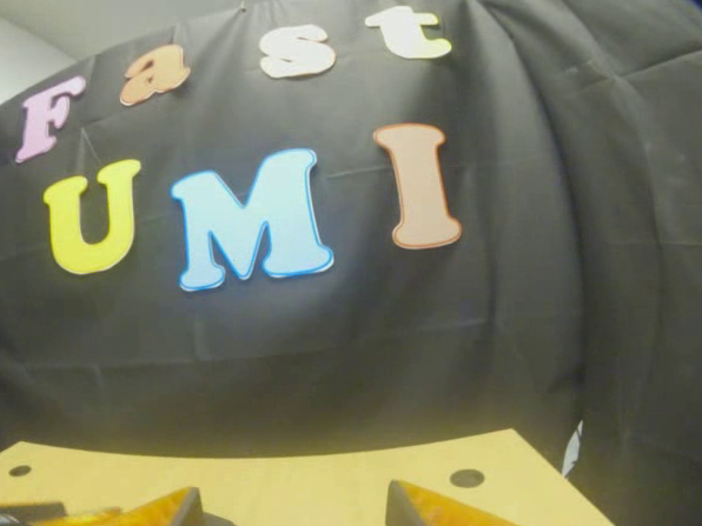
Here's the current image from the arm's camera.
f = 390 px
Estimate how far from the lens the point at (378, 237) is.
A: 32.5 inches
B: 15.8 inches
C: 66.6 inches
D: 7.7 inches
A
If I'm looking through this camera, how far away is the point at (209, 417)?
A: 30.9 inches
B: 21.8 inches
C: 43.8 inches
A
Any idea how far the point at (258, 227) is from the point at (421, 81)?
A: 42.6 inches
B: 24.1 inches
B
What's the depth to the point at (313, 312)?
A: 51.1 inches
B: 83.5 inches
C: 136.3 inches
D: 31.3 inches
D
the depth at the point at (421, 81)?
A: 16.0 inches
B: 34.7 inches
B
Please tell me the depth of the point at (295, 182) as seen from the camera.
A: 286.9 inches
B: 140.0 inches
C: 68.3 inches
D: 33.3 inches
D
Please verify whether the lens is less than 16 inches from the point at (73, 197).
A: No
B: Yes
A
